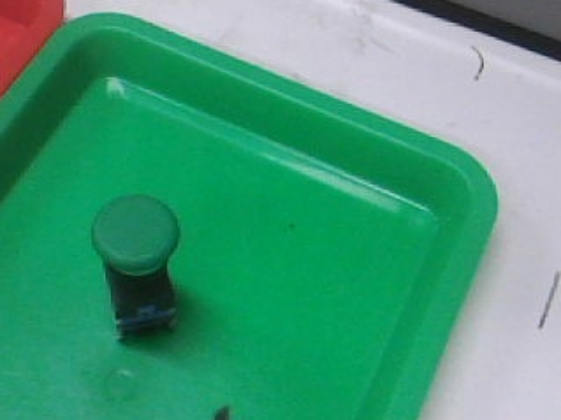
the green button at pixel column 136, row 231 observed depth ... 0.369 m
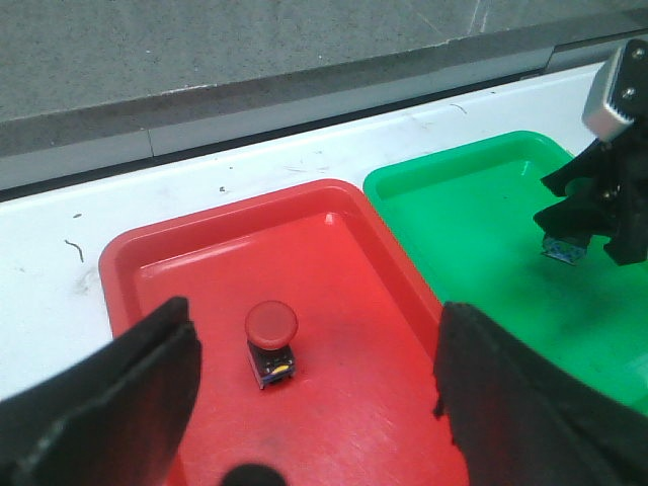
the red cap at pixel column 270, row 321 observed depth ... 0.357 m
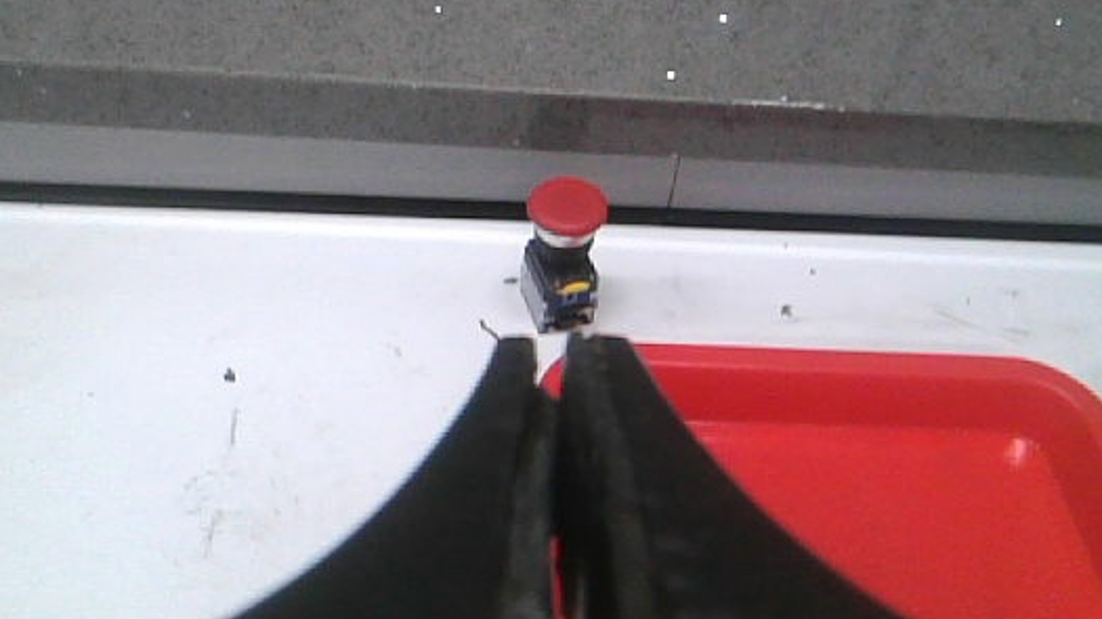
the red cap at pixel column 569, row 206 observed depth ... 0.481 m
